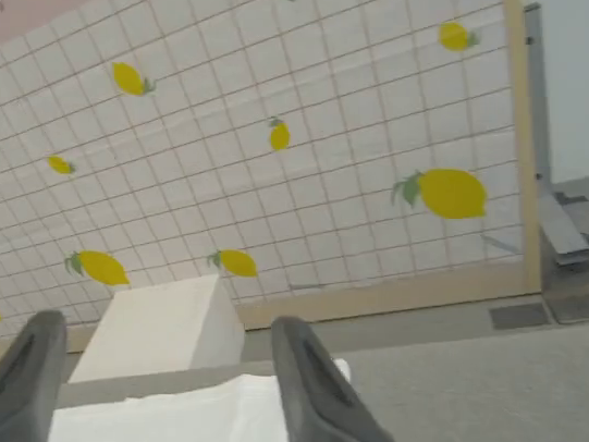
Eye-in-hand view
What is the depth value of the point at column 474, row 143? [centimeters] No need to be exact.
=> The point at column 474, row 143 sits about 80 centimeters away.
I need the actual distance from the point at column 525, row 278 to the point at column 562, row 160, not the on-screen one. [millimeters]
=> Roughly 222 millimeters in a straight line.
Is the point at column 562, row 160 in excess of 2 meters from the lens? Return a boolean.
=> False
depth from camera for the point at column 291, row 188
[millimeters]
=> The point at column 291, row 188 sits about 851 millimeters away.
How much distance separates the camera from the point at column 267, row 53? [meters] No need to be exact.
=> It's roughly 0.75 meters from the lens.
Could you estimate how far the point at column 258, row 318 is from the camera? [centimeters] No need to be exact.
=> Depth: 99 centimeters.
